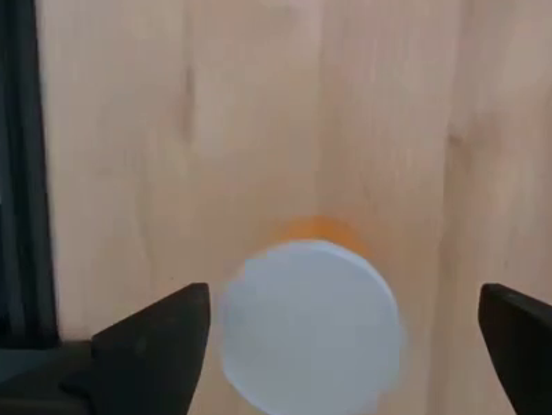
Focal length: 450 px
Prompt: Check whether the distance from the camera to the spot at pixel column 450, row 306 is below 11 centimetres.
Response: No

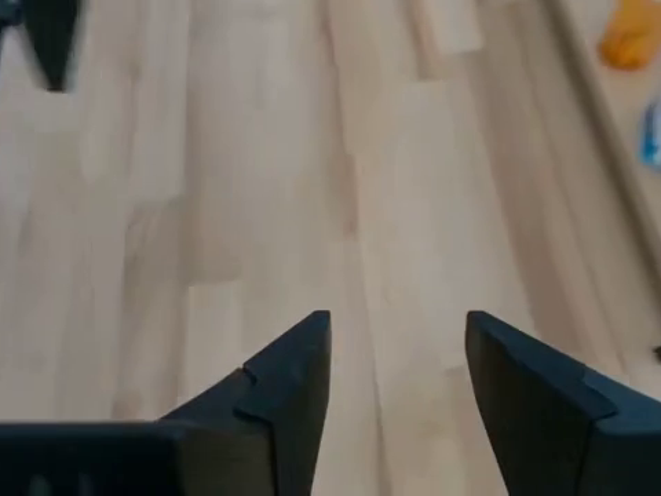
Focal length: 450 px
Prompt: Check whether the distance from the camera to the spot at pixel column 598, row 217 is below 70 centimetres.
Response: Yes

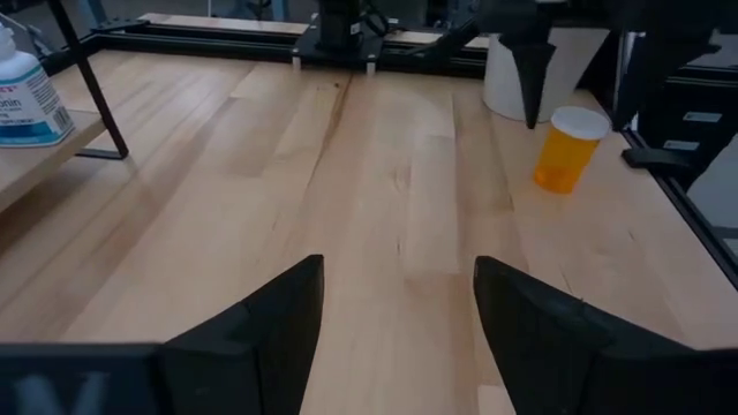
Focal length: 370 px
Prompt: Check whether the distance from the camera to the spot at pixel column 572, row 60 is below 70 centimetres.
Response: Yes

